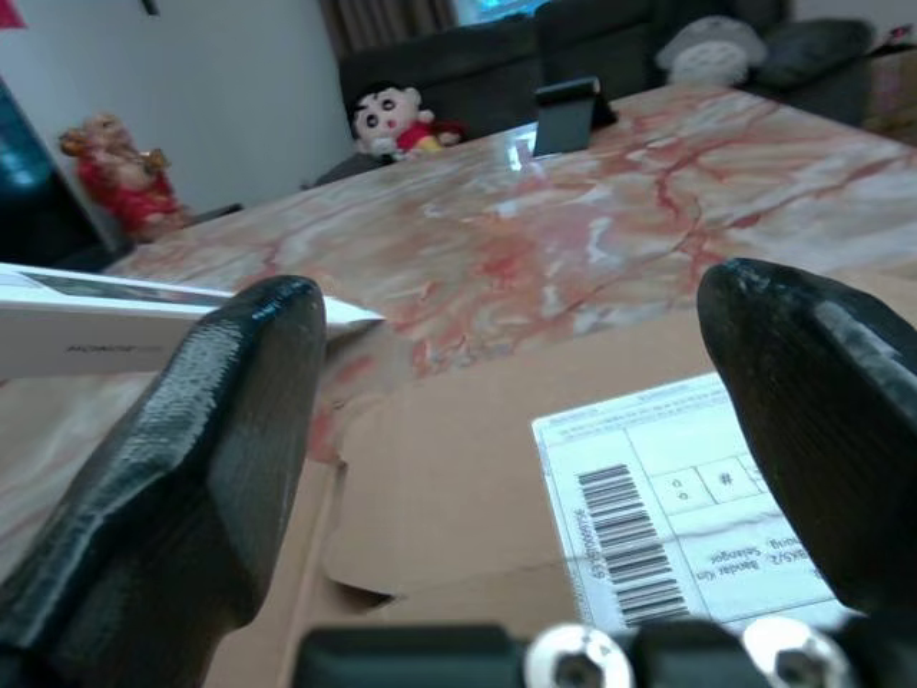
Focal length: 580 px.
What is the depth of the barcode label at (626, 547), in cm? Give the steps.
True size ~ 1.6 cm
Edges: (602, 555), (658, 537)
Size in the image = sqrt((658 - 602)**2 + (555 - 537)**2) = 59 px
Distance from the camera = focal length * true size / size in the image = 580 * 1.6 / 59 = 15.7 cm
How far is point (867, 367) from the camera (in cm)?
6.1
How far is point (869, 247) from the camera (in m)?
0.282
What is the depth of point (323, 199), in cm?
80.5
